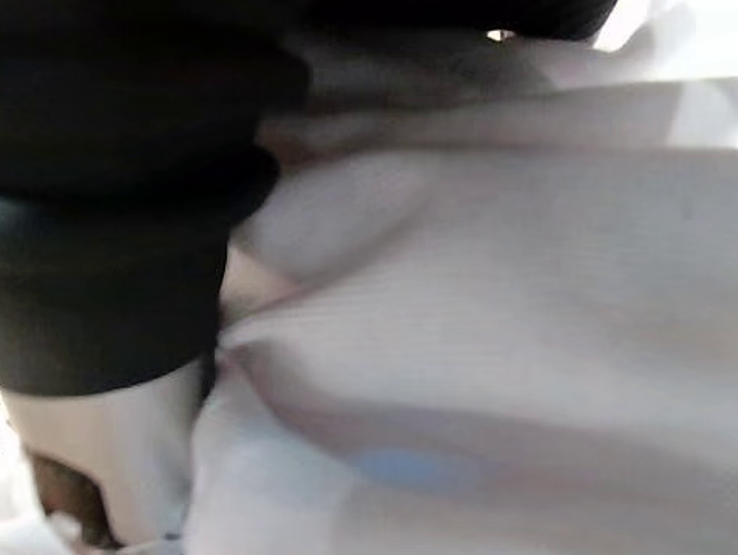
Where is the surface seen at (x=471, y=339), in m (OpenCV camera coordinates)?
(0.016, 0.010, 0.074)

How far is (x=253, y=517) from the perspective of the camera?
2.92 inches

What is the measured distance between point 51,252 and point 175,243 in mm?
26

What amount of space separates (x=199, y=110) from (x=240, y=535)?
0.233 feet

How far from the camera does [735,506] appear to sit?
0.08 meters

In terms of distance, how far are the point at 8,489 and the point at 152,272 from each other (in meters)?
0.06

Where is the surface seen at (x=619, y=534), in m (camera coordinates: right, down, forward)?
(0.040, 0.041, 0.074)

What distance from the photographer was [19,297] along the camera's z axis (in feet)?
0.23

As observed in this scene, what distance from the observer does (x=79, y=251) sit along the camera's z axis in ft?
0.26

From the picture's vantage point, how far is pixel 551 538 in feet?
0.24

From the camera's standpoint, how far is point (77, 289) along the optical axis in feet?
0.24

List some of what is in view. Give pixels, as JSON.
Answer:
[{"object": "white garment", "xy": [568, 326]}]

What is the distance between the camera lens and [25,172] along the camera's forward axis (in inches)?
3.37

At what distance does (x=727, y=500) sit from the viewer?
79 mm
